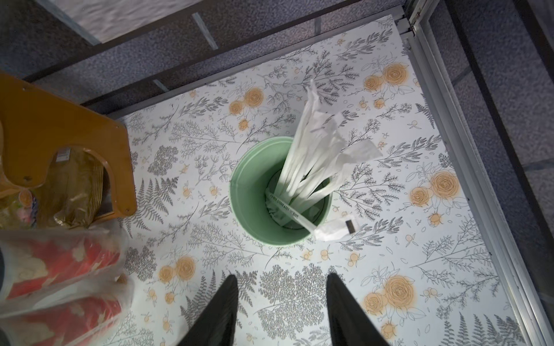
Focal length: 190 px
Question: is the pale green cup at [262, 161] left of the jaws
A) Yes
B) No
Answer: A

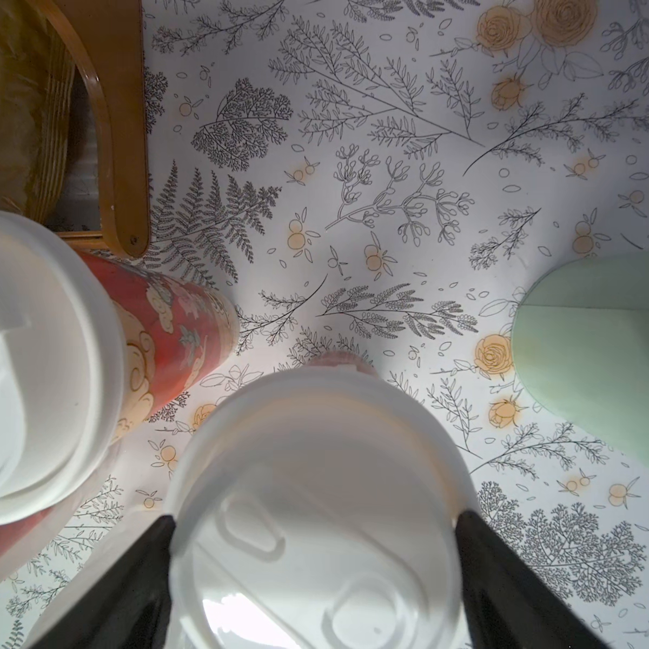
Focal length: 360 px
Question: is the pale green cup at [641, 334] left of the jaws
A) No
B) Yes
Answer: A

